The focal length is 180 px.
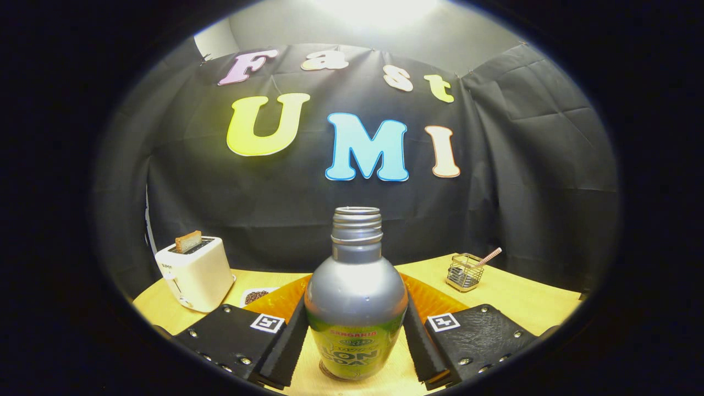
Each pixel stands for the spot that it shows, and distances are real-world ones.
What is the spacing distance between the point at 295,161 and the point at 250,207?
0.23 metres

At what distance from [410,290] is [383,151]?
62.5cm

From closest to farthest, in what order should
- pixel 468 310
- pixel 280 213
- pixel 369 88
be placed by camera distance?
pixel 468 310 → pixel 280 213 → pixel 369 88

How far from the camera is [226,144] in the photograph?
18.82 inches

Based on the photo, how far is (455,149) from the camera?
2.550ft

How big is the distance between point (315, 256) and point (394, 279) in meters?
0.55

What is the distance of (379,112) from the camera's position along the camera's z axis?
0.66 m

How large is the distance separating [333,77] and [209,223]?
844 millimetres

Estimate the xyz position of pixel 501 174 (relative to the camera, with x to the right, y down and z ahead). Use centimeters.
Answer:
(75.1, -18.2, 70.0)

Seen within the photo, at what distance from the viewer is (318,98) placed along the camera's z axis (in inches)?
22.90

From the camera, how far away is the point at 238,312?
6.2 centimetres

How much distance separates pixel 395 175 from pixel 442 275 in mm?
444

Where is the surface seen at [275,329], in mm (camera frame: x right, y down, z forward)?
(-38, 66, 57)

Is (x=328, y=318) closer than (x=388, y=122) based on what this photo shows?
Yes

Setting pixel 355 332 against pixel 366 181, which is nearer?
pixel 355 332

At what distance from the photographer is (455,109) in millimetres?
801

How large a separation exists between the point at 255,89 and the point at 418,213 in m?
0.92

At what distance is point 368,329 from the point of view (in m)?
0.07

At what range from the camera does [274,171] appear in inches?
21.26

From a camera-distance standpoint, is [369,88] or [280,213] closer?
[280,213]

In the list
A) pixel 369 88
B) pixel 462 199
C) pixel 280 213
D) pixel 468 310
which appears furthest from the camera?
pixel 462 199

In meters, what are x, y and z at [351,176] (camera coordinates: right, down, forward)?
(-0.020, -0.114, 0.614)

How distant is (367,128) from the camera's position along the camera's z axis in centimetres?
63.6
